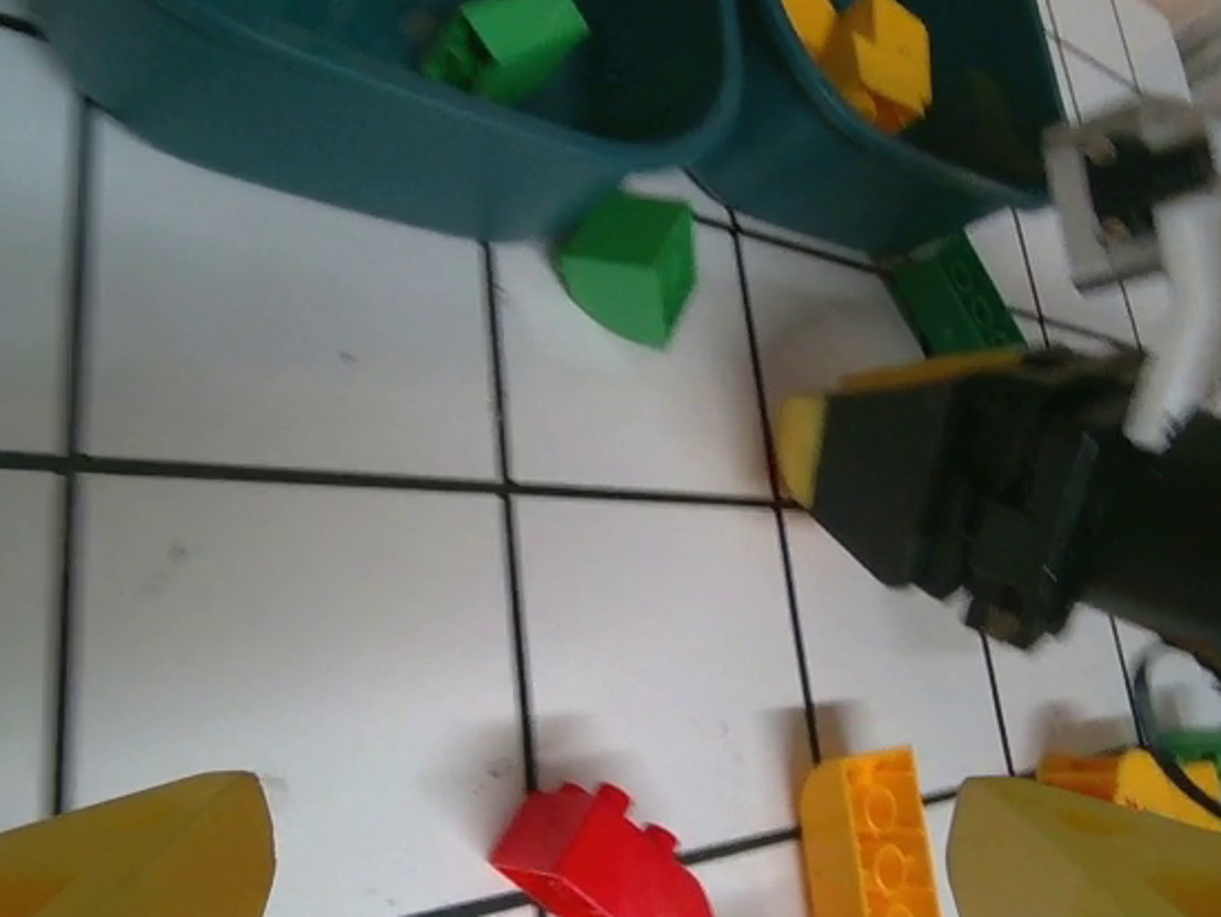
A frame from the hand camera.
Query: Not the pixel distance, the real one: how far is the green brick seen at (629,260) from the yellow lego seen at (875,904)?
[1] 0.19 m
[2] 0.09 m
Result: 1
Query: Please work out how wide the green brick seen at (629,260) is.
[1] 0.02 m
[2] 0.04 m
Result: 2
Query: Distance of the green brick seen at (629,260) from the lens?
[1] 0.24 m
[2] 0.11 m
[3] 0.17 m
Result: 1
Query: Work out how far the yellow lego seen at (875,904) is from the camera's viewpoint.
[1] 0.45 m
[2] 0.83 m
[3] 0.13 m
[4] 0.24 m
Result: 4
